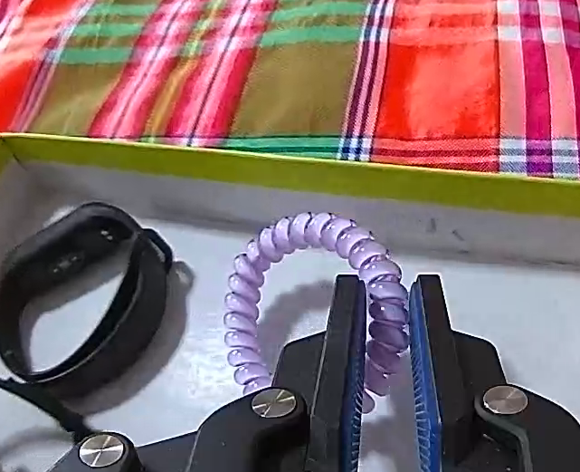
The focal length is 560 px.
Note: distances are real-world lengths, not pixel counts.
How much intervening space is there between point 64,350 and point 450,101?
0.150m

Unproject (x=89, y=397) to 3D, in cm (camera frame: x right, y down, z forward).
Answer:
(-6.1, 4.9, 15.6)

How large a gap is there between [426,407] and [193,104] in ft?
0.515

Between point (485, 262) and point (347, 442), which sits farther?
point (485, 262)

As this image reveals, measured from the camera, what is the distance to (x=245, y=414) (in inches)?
3.16

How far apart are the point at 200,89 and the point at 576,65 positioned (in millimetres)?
141

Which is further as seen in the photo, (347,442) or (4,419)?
(4,419)

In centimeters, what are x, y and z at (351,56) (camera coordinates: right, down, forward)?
(2.2, -6.5, 19.6)

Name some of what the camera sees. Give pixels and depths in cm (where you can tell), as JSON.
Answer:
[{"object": "black wristband", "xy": [79, 306], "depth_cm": 17.4}, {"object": "lilac spiral hair tie", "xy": [294, 260]}]

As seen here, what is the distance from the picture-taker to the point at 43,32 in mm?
260

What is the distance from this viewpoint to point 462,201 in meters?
0.133

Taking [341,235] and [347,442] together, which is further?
[341,235]

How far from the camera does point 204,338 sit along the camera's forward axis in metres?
0.157

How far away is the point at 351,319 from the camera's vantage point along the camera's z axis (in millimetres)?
103

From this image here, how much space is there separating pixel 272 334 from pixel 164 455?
0.075 m

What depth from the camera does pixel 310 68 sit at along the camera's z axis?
0.198 metres

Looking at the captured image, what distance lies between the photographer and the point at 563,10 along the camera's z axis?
7.19 inches

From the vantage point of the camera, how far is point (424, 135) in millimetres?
172
